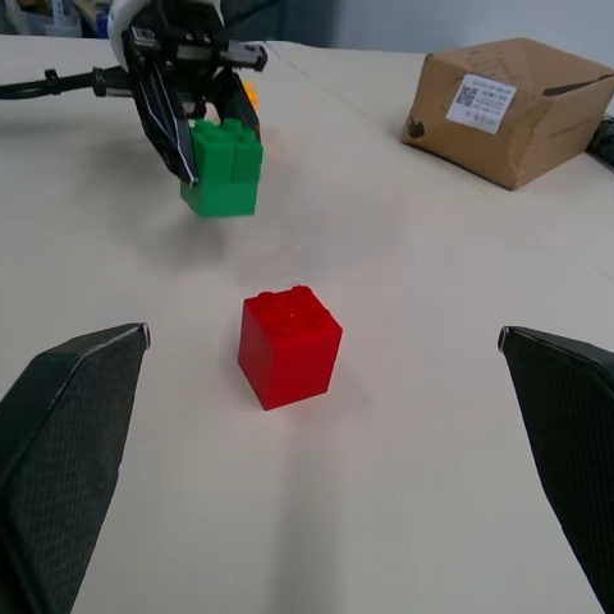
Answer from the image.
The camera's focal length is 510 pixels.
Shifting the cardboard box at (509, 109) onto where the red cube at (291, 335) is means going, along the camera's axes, 0.18 meters to the left, 0.17 meters down and 0.22 meters back.
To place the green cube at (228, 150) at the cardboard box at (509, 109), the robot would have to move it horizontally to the right in the image.
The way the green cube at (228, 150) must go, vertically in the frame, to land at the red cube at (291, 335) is down.
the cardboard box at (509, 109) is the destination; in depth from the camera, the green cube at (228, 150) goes farther
